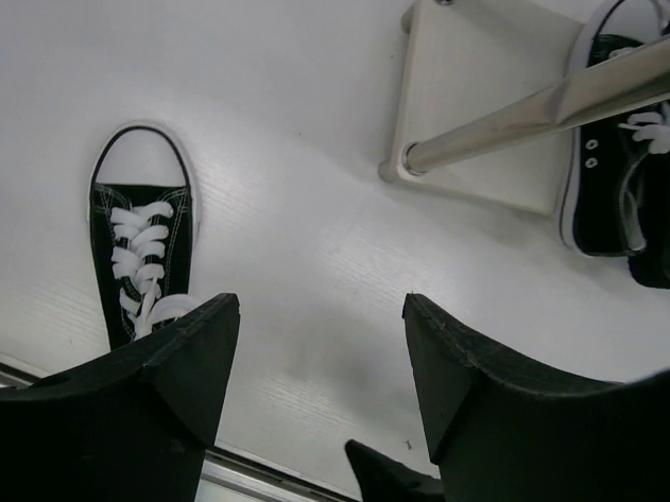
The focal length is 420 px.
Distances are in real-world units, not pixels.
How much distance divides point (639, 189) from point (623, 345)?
0.264 metres

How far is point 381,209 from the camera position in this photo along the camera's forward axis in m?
0.435

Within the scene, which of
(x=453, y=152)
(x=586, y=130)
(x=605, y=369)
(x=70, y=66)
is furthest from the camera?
(x=605, y=369)

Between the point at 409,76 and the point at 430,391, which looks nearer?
the point at 430,391

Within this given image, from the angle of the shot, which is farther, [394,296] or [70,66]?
[394,296]

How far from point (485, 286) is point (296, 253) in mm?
223

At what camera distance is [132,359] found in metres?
0.087

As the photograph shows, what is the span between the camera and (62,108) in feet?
1.151

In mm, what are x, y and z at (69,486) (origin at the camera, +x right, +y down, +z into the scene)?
(-39, 35, 61)

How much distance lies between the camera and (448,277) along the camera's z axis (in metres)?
0.460

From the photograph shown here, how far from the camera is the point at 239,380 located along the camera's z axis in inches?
15.83

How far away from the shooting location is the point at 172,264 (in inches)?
13.45

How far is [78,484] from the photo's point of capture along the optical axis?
63mm

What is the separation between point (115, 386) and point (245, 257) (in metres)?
0.334

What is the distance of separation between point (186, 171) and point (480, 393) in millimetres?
329

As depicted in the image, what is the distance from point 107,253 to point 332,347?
0.741ft

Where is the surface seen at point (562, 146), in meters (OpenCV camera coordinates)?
(0.230, -0.105, 0.417)

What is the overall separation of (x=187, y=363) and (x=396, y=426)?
0.399 meters

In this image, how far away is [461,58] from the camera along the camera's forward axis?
0.382 meters

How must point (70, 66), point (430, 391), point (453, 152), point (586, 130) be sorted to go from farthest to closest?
point (586, 130), point (70, 66), point (453, 152), point (430, 391)

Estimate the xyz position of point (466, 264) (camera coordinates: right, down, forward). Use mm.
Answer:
(148, 16, 466)

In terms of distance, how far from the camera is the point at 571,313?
1.672 ft

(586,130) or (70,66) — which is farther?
(586,130)
